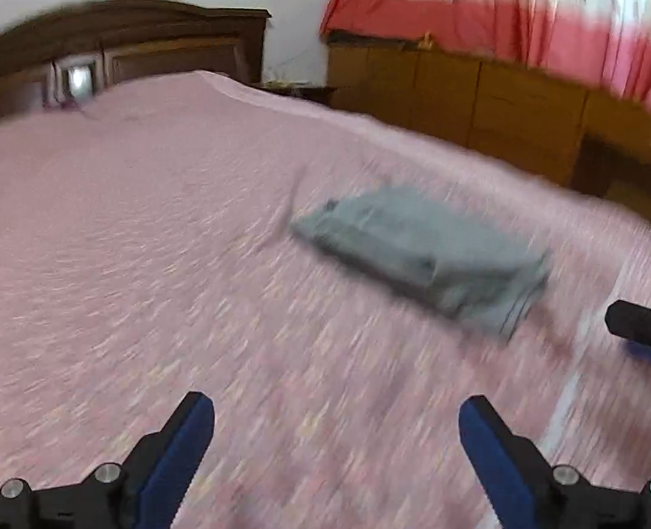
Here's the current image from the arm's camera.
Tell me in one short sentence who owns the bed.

I can't tell who owns the bed from the photo.

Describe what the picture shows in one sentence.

A folded grey-green piece of cloth lies on a bed with a pink patterned cover, with black and blue gripper fingers in the foreground and a dark wooden headboard behind.

What's the z-distance of the spot at (169, 41) from the camera? Round it.

Maybe 62in.

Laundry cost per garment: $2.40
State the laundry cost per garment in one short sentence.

The laundry cost is $2.40 per garment.

Where along the depth axis is the grey pants near (424, 258), counting from the camera? Round it.

Somewhere near 11in.

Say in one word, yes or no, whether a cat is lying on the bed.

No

